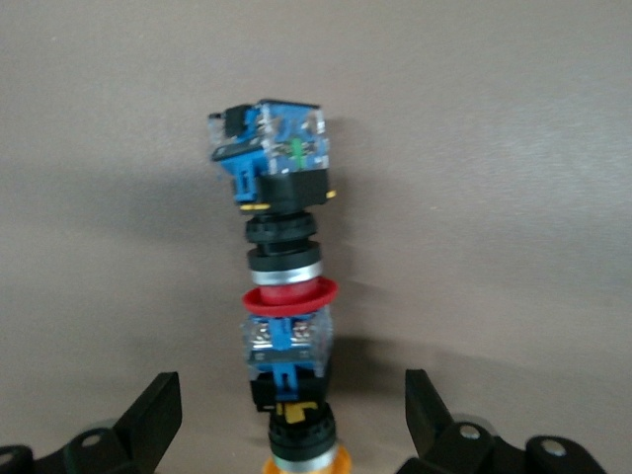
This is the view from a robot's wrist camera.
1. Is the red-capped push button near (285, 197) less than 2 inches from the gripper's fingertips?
No.
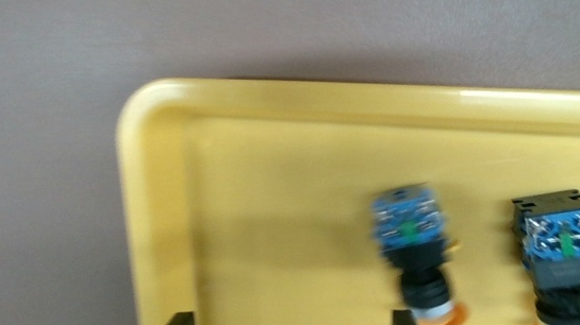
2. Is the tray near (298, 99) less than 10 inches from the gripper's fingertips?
Yes.
